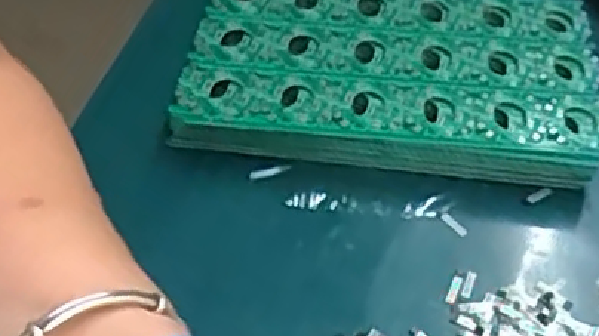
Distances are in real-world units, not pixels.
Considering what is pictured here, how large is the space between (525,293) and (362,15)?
17.5cm

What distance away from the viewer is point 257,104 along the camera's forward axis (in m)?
0.393

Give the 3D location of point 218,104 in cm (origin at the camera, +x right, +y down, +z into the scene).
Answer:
(-3.8, -3.0, 39.3)

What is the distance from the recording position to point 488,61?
1.383ft

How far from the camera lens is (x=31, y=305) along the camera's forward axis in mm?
258

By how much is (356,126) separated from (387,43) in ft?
0.214

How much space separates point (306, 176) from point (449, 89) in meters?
0.082

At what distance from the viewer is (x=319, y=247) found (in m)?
0.375

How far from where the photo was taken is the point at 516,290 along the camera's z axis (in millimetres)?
356

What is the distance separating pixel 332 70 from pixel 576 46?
0.131 meters

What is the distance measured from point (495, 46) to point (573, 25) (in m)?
0.050

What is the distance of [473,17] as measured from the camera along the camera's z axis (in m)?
0.446

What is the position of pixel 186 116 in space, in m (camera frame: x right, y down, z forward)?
(-0.052, -0.024, 0.390)

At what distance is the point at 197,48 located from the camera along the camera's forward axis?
1.390 ft

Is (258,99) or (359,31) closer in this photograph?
(258,99)

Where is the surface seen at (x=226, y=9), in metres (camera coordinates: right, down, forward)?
(-0.038, -0.083, 0.438)

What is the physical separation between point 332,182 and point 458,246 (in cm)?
6.7

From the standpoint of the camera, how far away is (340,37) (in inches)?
16.84

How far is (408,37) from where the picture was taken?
1.418ft
